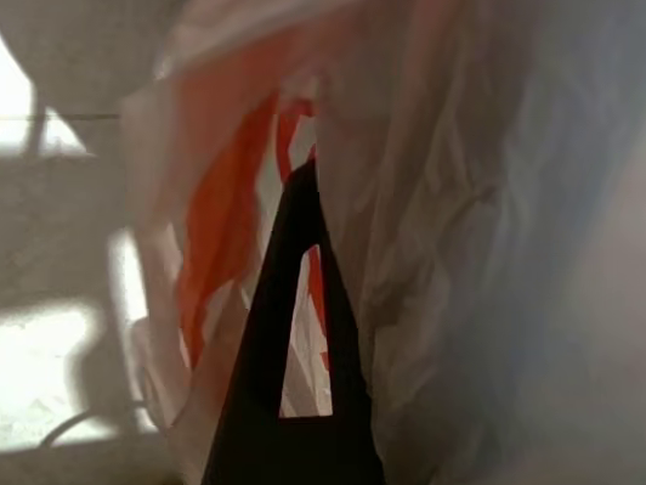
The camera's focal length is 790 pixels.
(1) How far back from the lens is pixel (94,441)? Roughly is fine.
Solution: The depth is 46 cm.
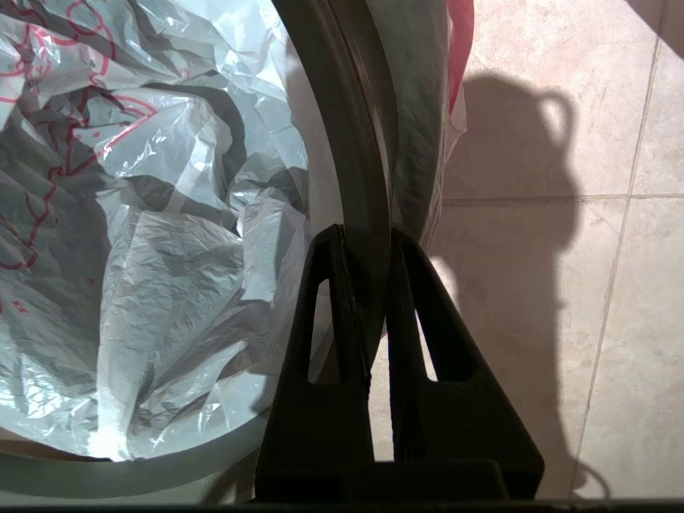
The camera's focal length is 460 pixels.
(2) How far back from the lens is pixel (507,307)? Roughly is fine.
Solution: The depth is 43 cm.
